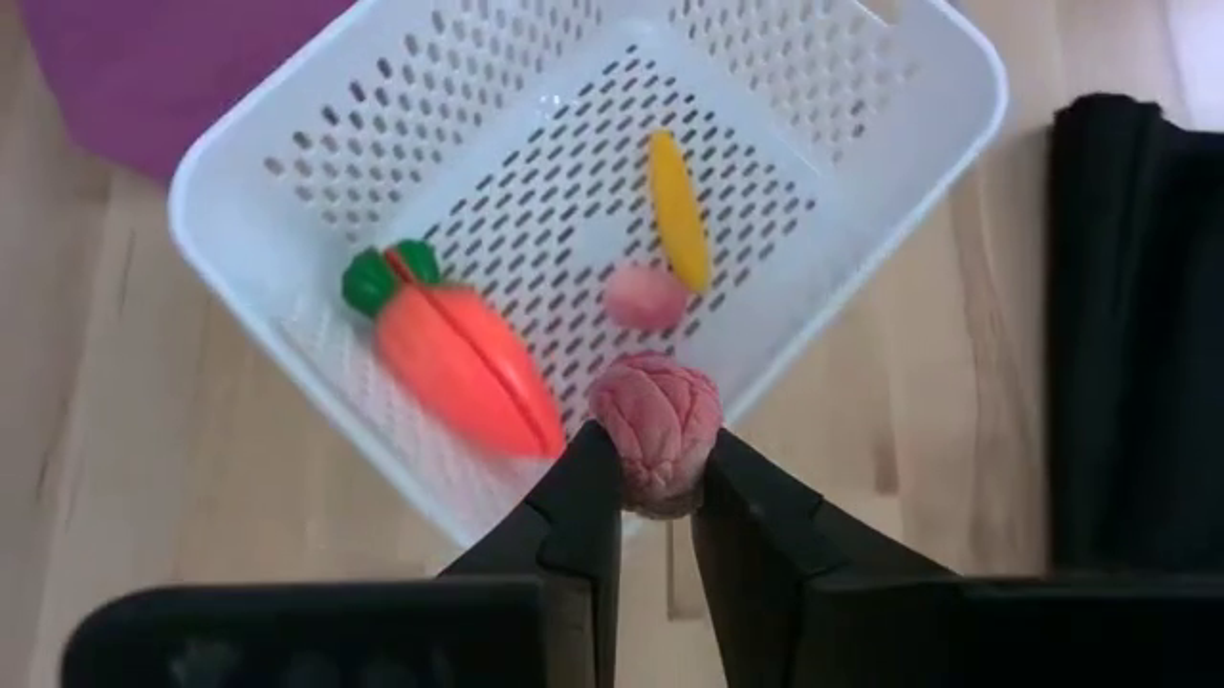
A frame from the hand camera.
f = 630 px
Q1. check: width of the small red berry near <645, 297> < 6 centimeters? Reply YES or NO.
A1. YES

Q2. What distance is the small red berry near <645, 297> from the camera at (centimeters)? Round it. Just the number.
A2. 23

